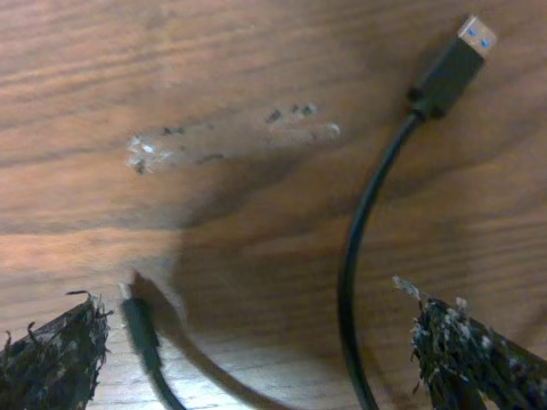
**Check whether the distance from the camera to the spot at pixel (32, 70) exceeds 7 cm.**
Yes.

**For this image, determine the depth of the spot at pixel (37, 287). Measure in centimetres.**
13.5 cm.

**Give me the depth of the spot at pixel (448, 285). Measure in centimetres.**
12.9 cm.

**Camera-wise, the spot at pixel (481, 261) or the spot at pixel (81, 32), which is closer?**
The spot at pixel (481, 261).

